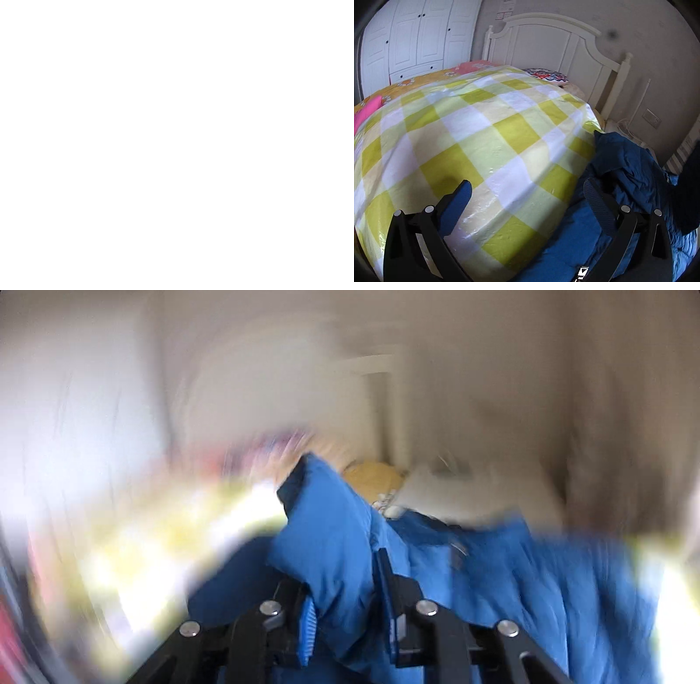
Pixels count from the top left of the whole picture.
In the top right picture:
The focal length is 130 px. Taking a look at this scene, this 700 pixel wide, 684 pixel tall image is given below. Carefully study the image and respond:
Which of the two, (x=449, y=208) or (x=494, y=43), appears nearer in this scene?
(x=449, y=208)

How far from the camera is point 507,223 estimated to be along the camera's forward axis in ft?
0.447

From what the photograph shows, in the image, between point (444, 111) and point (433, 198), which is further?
point (444, 111)

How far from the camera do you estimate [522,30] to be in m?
0.968

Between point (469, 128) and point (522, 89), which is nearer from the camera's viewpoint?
point (469, 128)

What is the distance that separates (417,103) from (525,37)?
1257 millimetres

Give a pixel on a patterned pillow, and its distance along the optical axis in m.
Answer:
[546,76], 0.765 m

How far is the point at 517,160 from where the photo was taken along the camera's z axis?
182 millimetres

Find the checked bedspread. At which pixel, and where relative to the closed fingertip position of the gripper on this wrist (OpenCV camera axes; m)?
(483, 141), offset (-0.058, -0.038, 0.043)

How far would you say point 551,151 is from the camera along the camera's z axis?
227mm

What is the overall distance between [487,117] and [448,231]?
17.2 centimetres

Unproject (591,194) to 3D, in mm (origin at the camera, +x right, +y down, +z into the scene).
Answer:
(49, 39, 89)

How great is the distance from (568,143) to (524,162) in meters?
0.123

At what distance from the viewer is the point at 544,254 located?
10.2 cm

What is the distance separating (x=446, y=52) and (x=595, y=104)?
1.906 metres

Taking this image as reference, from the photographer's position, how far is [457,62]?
4.820 ft

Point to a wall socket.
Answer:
(652,118)

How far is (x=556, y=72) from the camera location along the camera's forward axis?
2.979 ft

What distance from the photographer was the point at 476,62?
1.206m

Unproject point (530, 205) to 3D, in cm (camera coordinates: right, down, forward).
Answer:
(0.4, 8.1, 16.2)

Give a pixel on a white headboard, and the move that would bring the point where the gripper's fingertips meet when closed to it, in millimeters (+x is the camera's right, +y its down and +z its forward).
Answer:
[549, 43], offset (186, -899, 781)

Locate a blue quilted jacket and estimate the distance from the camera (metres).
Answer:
(624, 165), 0.172 metres
